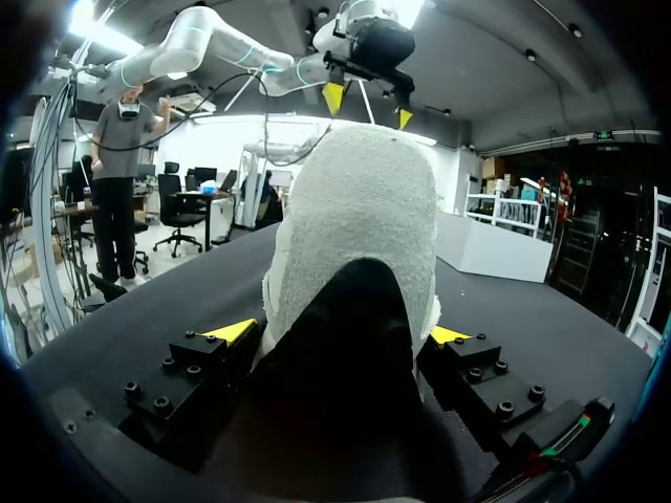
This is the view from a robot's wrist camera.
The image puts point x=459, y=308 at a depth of 0.21 m.
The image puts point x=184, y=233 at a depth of 2.75 m.
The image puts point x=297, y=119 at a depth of 4.23 m.
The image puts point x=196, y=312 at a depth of 0.14 m.
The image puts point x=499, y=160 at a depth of 3.54 m.
